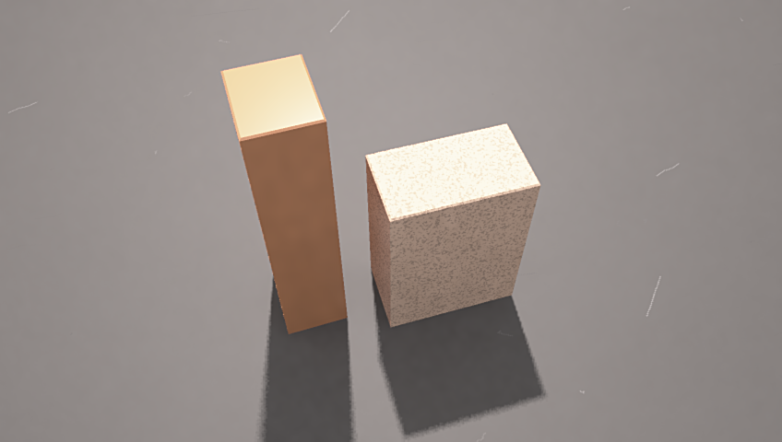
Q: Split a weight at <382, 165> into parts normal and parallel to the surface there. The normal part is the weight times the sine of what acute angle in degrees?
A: ~90°
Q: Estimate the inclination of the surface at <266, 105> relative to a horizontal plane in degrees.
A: ~0°
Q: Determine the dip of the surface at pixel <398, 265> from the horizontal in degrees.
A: ~90°
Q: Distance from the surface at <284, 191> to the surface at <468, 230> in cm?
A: ~8.7 centimeters
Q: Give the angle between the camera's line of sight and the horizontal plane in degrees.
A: ~53°
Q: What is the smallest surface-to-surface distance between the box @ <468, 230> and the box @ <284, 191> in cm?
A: ~2.0 centimeters
